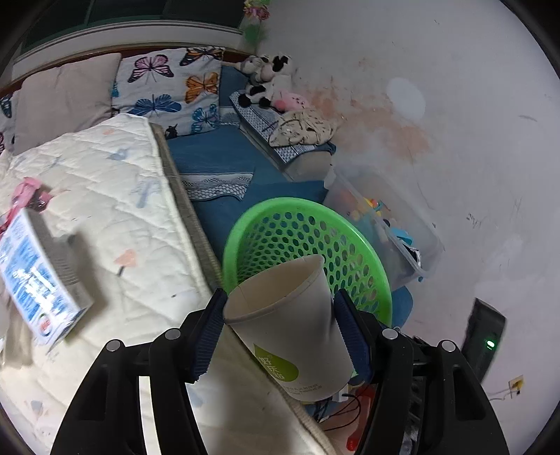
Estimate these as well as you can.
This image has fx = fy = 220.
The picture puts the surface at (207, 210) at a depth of 26.4 inches.
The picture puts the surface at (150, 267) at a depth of 7.7 inches.
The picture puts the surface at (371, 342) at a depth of 2.8 inches.
